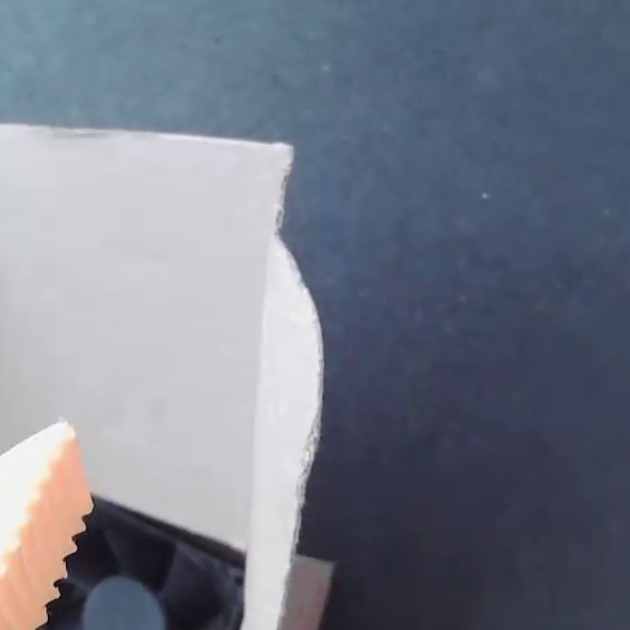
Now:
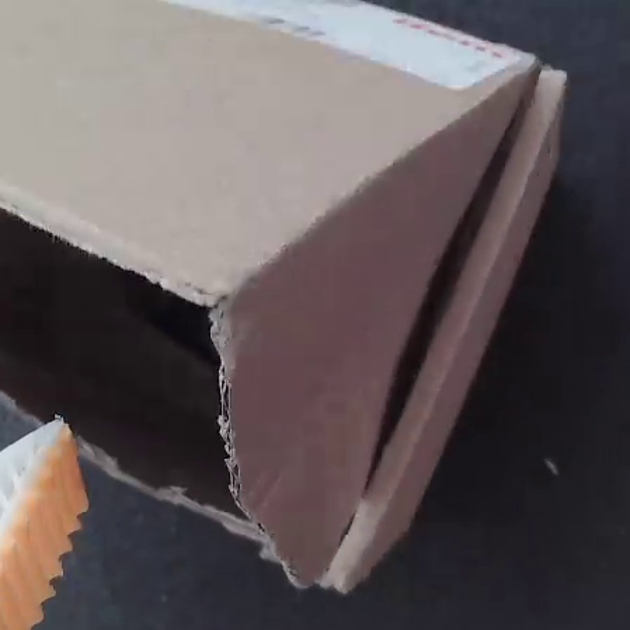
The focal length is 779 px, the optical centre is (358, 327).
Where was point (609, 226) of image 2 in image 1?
[380, 599]
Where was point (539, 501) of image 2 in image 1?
out of view
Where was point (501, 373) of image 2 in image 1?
out of view
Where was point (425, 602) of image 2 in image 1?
out of view
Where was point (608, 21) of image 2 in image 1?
[376, 425]
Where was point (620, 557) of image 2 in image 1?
out of view
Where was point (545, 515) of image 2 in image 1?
out of view
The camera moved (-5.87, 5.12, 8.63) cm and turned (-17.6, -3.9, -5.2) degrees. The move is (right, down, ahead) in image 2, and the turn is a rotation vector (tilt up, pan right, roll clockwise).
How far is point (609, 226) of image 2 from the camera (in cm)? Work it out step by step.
In image 1: (380, 599)
Lens distortion: too large to triangulate
Depth ~ 24.5 cm
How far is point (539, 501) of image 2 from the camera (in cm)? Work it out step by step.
In image 1: out of view, so can't triangulate
Depth ~ 24.7 cm
